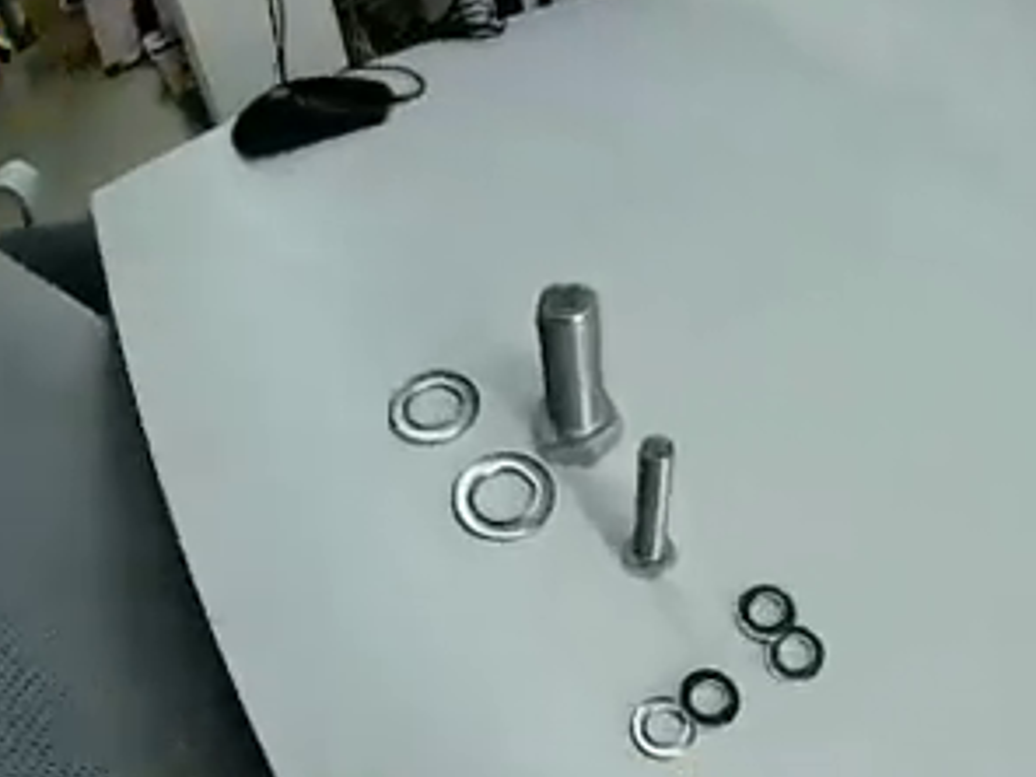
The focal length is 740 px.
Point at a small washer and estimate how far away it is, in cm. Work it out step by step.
Location: (425, 432)
Edges: (390, 407), (477, 407)
Size in pixels = 477 − 390 = 87 px
Real size ≈ 3.6 cm
Distance from the camera = focal length × real size / size in pixels = 740 × 3.6 / 87 = 30.6 cm
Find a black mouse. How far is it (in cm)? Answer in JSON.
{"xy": [323, 106], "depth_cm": 43.4}
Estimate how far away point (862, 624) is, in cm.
21.8
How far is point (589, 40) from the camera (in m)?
0.504
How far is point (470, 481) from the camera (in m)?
0.270
